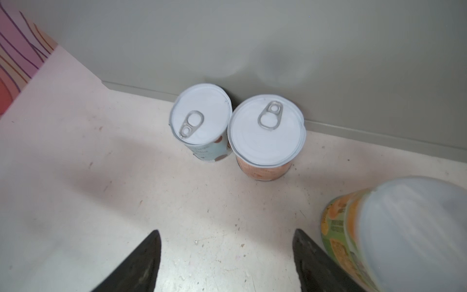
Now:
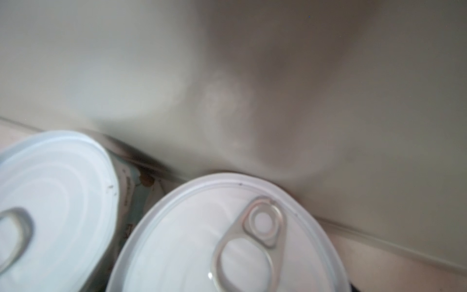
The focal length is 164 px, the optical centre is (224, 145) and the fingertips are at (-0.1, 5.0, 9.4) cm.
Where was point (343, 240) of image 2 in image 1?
[313, 133]
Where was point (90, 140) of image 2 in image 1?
[215, 86]
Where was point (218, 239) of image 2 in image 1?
[259, 114]
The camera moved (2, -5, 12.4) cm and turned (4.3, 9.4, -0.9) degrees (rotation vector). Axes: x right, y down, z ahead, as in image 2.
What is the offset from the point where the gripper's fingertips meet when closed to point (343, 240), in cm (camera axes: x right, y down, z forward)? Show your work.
Match in image 1: (313, 133)
Lens distortion: small, but non-square pixels can throw off triangulation
Depth ≈ 10.7 cm
Right of the camera ≈ 7.9 cm
Down from the camera ≈ 5.9 cm
From the fingertips = (right, down, depth) - fingertips = (7.9, 5.9, 10.7) - (-0.1, 5.0, 9.4) = (8.0, 0.9, 1.3) cm
If I closed now, would that point be between the fingertips? no
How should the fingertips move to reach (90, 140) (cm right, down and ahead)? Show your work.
Match in image 1: (215, 86)
Lens distortion: small
Corrected for the turn = (215, 86) rotated by (-4.3, -9.4, 0.9) degrees = (189, 98)
Parallax in x = 189 - 90 = 99 px
Pixels from centre = 189 - 224 = -35 px
Depth = (focal length * move right - pixels from centre * move ahead) / parallax = (164 * 2 - (-35) * 12.4) / 99 = (328 - (-434)) / 99 = 762 / 99 = 7.7 cm
Right of the camera = (x - centre x) * depth / focal length = (90 - 224) * 7.7 / 164 = -6.3 cm
Down from the camera = (y - centre y) * depth / focal length = (140 - 145) * 7.7 / 164 = -0.2 cm
From the fingertips = (right, down, depth) - fingertips = (-6.3, -0.2, 7.7) - (-0.1, 5.0, 9.4) = (-6.2, -5.2, -1.7) cm
If I closed now, would that point be between the fingertips? no
